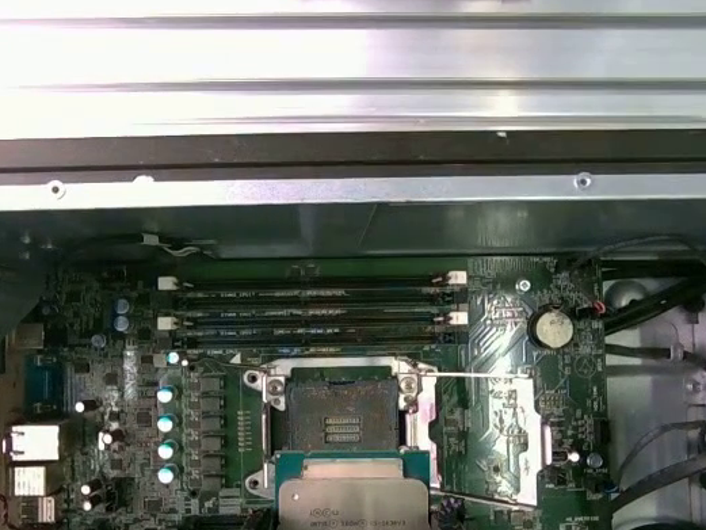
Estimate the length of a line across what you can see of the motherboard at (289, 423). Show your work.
Physical span: about 30.1 cm
Opposite edges: (17, 423), (607, 424)
Span in the image = sqrt((607 - 17)^2 + (424 - 423)^2) = 590 px
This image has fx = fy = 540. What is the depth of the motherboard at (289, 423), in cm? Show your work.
Distance = focal length * physical span / span in the image = 540 * 30.1 / 590 = 27.5 cm
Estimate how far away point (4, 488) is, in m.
0.25
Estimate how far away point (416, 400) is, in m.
0.28
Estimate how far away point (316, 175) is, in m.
0.14
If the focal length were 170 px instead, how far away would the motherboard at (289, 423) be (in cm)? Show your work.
Distance = focal length * physical span / span in the image = 170 * 30.1 / 590 = 8.7 cm
